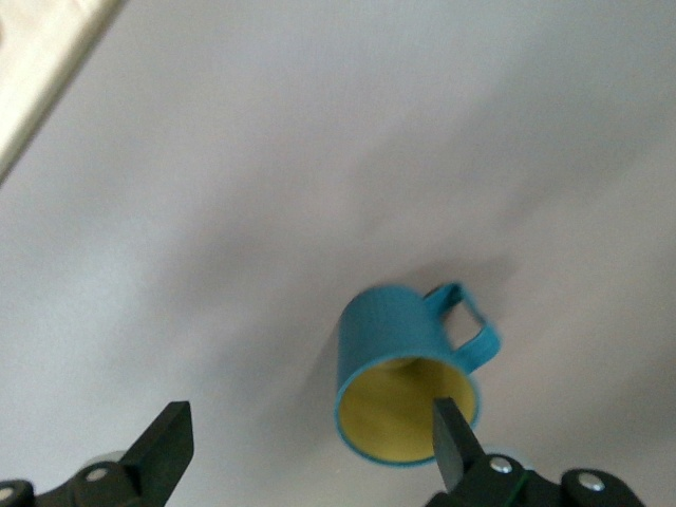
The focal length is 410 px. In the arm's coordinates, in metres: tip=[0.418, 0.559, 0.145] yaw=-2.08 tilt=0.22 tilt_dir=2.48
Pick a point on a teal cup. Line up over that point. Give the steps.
Teal cup: pixel (407, 364)
Spot straight below the gripper: (330, 271)
Offset right in the image ≈ 0.057 m
Offset up in the image ≈ -0.070 m
Image right, in the arm's axes = (cos(yaw), sin(yaw)) = (cos(-2.08), sin(-2.08)) = (-0.487, -0.873)
Image up, in the arm's axes = (-sin(yaw), cos(yaw)) = (0.873, -0.487)
Move = offset right * image right + offset up * image up = 0.057 * (-0.487, -0.873) + (-0.070) * (0.873, -0.487) = (-0.089, -0.016) m
Target = tip + move = (0.418, 0.559) + (-0.089, -0.016) = (0.329, 0.543) m
Length of the move = sqrt((-0.089)^2 + (-0.016)^2) = 0.090 m
Lined up to begin with (within 0.02 m)? 0.090 >= 0.02, so no
